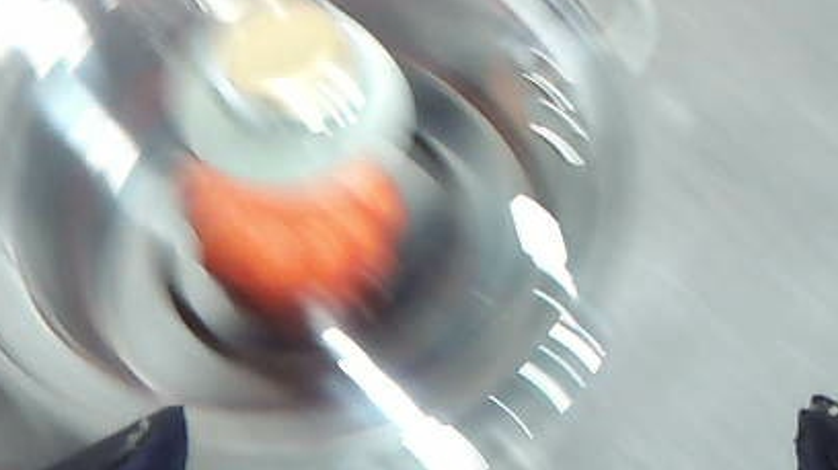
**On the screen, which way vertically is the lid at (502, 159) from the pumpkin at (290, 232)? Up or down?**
up

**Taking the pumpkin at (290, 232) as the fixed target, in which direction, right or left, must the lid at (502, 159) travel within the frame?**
left

